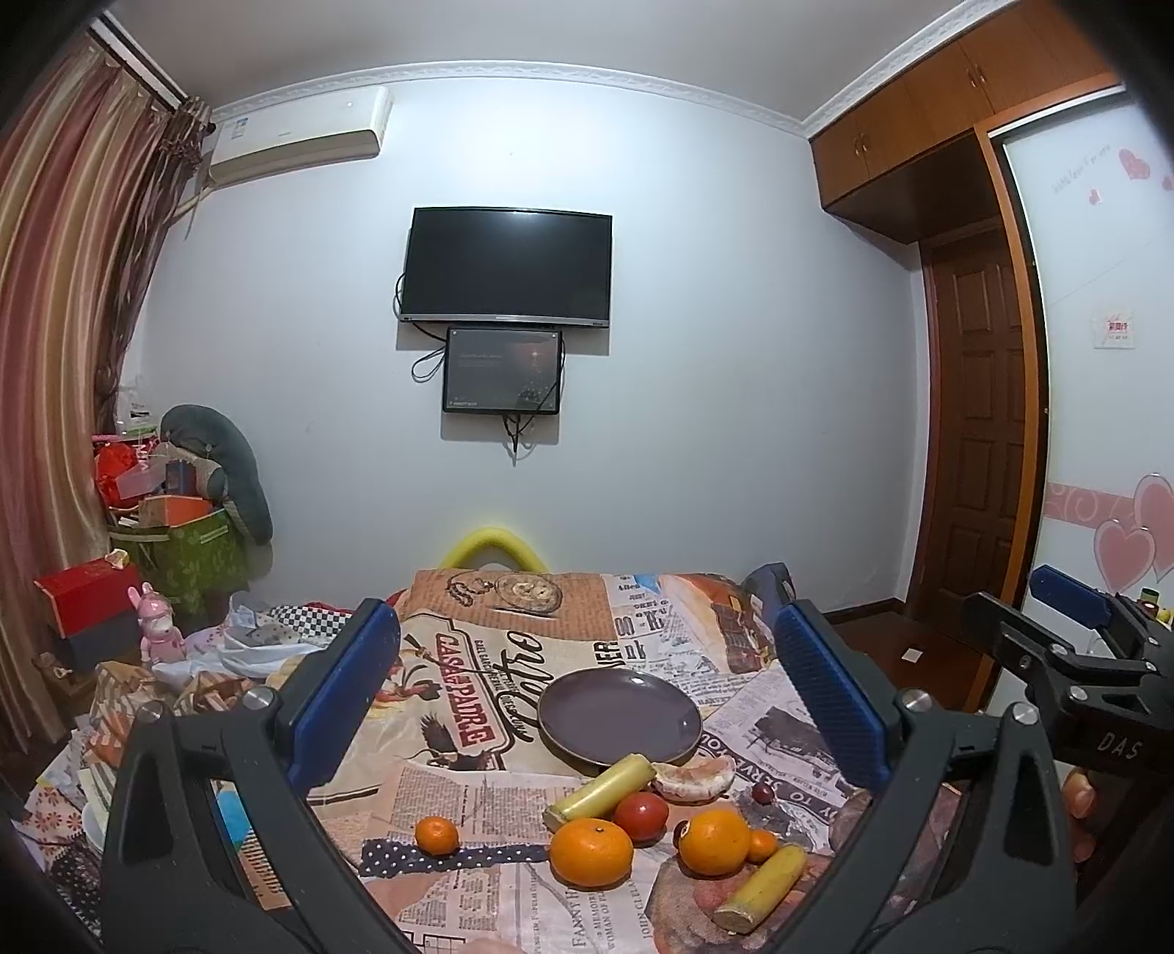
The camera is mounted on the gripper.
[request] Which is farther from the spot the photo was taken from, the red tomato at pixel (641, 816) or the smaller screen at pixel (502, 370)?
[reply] smaller screen
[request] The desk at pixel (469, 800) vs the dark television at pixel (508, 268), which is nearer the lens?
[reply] desk
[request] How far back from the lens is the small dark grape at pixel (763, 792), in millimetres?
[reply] 352
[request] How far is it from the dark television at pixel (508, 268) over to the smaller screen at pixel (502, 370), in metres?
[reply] 0.363
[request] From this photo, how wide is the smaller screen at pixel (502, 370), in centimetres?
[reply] 39.4
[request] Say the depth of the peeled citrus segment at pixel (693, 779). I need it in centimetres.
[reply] 36.6
